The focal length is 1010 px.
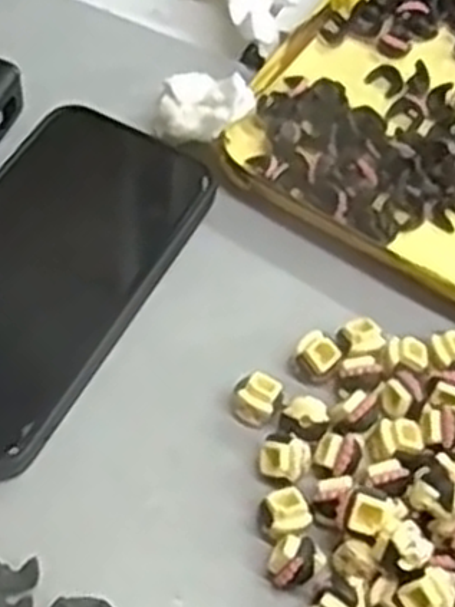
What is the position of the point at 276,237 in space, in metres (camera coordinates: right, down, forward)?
(0.019, -0.026, 0.399)

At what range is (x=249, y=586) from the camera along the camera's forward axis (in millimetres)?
326

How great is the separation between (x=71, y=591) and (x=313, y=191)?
0.178 meters

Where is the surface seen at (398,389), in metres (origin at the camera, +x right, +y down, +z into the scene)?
(0.059, 0.030, 0.357)

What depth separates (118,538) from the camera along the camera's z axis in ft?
1.072

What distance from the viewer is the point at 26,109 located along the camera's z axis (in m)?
0.413

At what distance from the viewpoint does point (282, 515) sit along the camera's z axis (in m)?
0.328

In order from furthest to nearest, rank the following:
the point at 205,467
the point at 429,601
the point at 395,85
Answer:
the point at 395,85 > the point at 205,467 > the point at 429,601

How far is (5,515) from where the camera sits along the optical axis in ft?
1.077

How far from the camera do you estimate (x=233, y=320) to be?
0.379 metres

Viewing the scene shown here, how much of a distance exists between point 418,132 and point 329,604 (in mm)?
209

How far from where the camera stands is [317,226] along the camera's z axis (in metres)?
0.398

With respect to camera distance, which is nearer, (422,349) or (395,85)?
(422,349)

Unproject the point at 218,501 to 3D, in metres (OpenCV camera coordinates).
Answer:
(-0.003, 0.066, 0.341)

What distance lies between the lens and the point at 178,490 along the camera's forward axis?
341 mm

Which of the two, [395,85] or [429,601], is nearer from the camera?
[429,601]

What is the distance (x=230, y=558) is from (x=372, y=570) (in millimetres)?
45

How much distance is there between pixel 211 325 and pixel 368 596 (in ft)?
0.368

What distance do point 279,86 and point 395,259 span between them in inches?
3.90

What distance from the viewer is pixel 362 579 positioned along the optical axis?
319 millimetres

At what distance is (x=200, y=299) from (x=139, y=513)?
87mm

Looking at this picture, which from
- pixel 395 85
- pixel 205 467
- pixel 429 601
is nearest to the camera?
pixel 429 601

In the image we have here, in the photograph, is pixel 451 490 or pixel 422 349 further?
pixel 422 349
